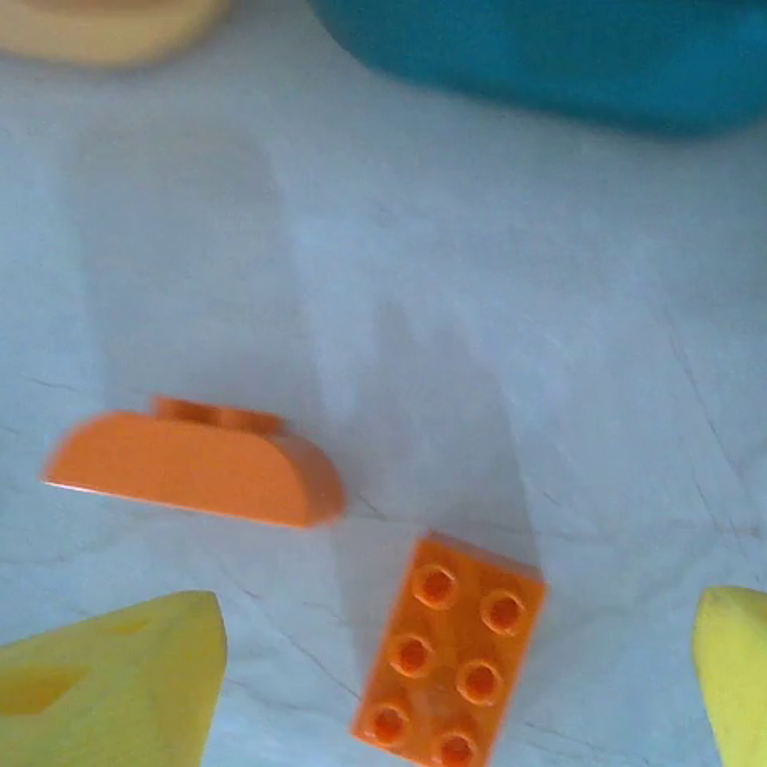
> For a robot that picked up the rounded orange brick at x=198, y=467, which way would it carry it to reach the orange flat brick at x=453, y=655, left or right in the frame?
right
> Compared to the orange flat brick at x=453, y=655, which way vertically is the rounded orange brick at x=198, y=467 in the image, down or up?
up
